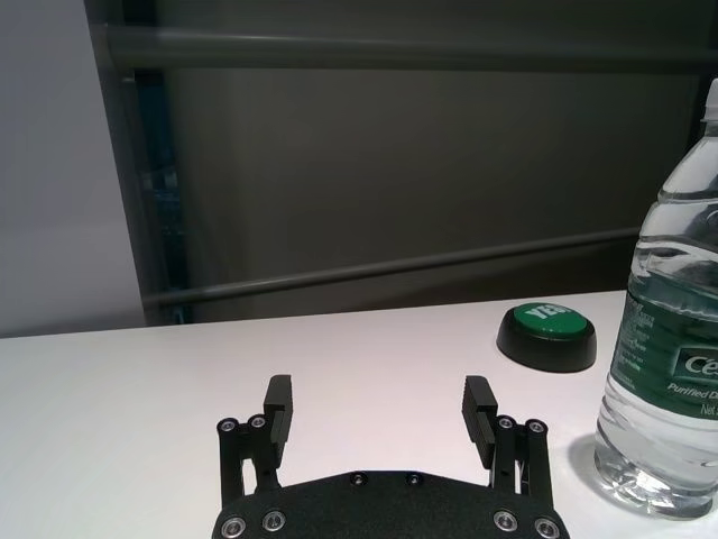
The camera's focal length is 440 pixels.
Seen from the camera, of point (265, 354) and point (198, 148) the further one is point (198, 148).
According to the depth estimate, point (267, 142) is 0.845 m from the camera.
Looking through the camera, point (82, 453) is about 0.302 m away.
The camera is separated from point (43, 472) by 0.286 m.
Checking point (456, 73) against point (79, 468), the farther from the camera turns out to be point (456, 73).
